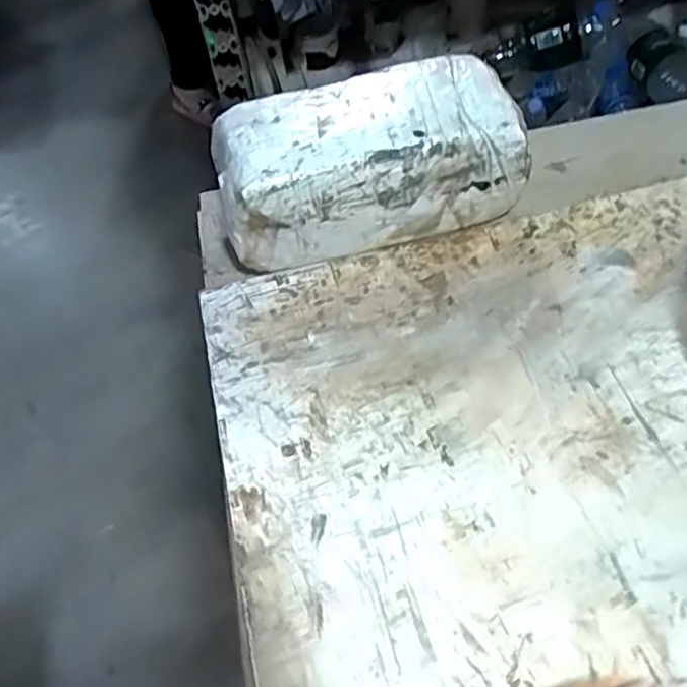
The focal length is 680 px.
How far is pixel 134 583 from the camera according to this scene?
142.5 cm

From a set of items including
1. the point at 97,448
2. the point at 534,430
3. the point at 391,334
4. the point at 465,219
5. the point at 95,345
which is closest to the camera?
the point at 534,430

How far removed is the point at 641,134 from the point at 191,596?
119.8 cm

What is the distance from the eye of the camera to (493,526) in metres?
0.424

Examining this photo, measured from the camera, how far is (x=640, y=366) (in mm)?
488

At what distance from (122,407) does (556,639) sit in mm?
1476

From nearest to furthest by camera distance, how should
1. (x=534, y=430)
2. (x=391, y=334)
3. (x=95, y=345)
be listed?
1. (x=534, y=430)
2. (x=391, y=334)
3. (x=95, y=345)

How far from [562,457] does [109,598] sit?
1.240m

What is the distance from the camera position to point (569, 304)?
0.528 m

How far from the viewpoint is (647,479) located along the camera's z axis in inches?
17.13

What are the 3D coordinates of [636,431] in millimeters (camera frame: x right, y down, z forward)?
(196, 59, 459)

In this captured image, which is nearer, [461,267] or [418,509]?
[418,509]

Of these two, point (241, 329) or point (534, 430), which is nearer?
point (534, 430)

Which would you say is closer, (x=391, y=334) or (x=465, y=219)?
(x=391, y=334)

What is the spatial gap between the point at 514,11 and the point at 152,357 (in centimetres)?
114.1

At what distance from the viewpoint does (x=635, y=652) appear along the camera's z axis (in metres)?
0.375

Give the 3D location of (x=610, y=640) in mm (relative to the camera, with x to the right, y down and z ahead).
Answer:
(148, 165, 379)

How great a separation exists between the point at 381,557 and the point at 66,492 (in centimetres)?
139.8

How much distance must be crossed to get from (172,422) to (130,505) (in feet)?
0.690

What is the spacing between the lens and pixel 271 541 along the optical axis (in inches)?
16.93

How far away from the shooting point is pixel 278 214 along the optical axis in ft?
1.701

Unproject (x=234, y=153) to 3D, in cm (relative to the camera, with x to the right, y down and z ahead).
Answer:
(-8.4, -14.7, 52.7)

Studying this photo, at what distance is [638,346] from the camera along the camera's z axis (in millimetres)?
497
